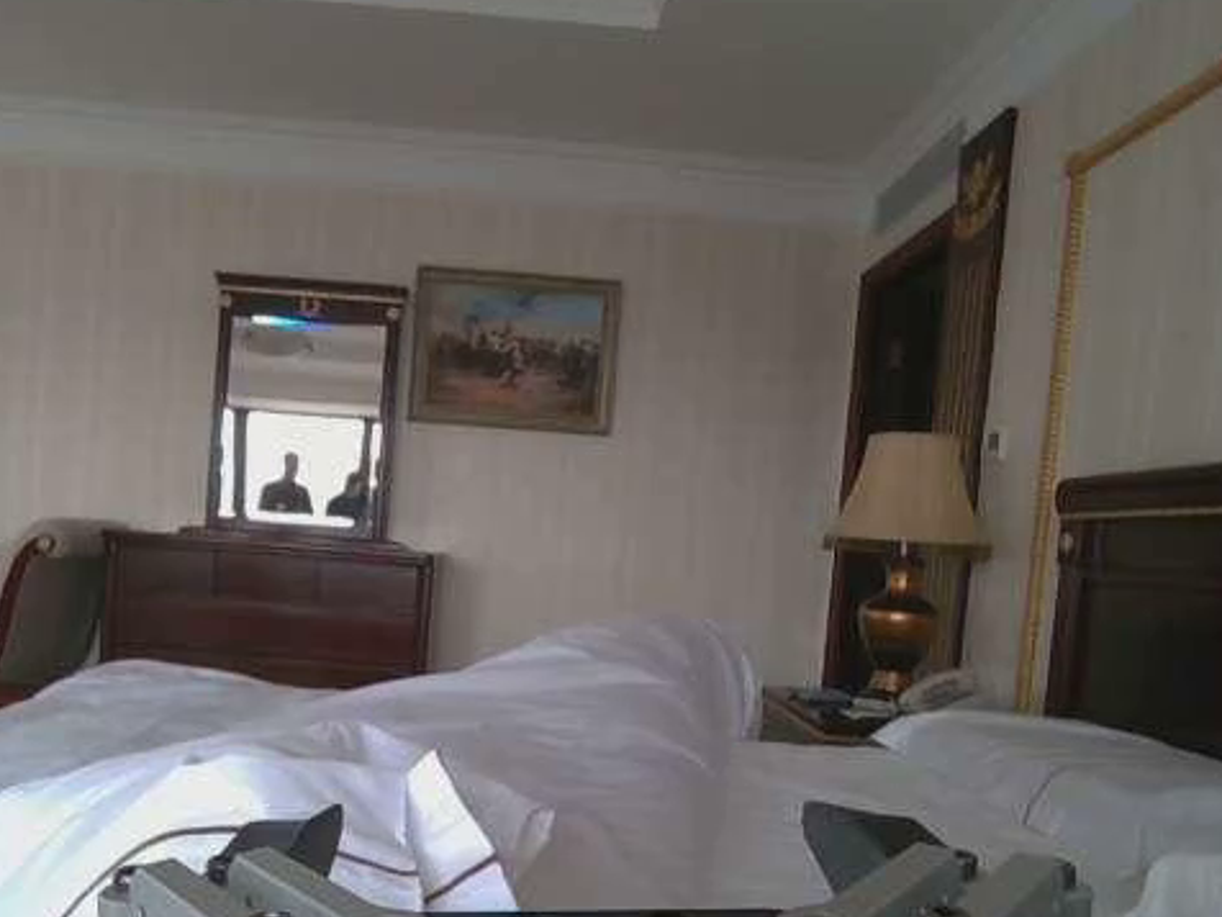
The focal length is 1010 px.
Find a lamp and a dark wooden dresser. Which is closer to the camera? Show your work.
Lamp: at (907, 507), depth ≈ 263.4 cm
Dark wooden dresser: at (314, 615), depth ≈ 354.6 cm
Comparison: 263.4 < 354.6
Answer: lamp
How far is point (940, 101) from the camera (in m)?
3.23
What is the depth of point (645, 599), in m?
4.05
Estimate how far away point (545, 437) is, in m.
4.01
